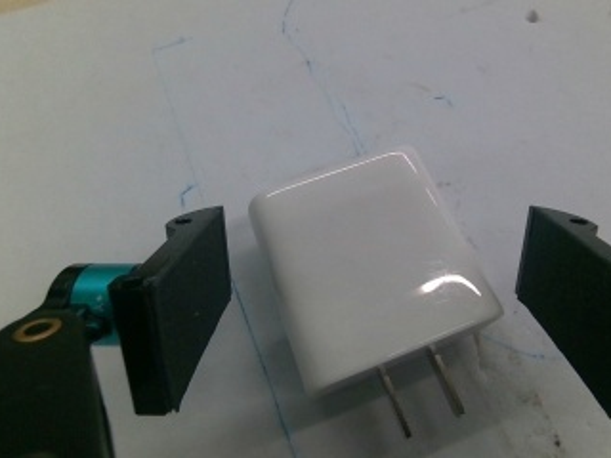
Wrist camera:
Is it point (356, 308) or point (533, 199) that's farther from the camera?
point (533, 199)
Is it point (296, 411) or point (610, 140) that's farther from the camera?
point (610, 140)
Would point (543, 409) be more than 200 millimetres from the camera in this shot? Write 1 for yes and 0 for no.
0
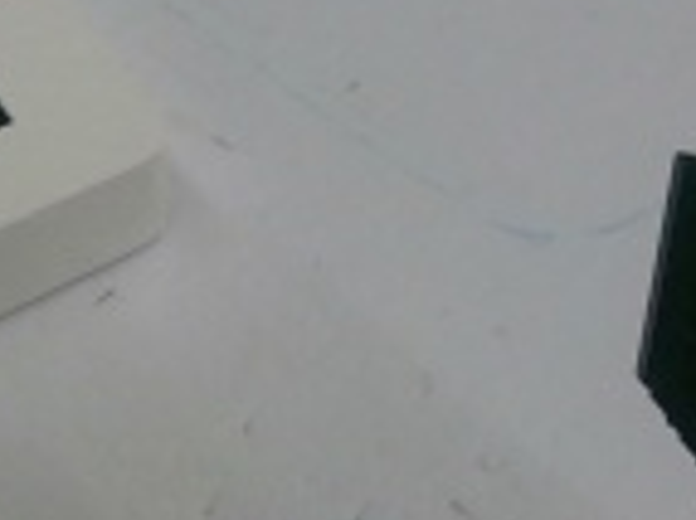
Would point (90, 488) be more than 100 millimetres from the camera in this shot? Write 1 for yes and 0 for no.
1
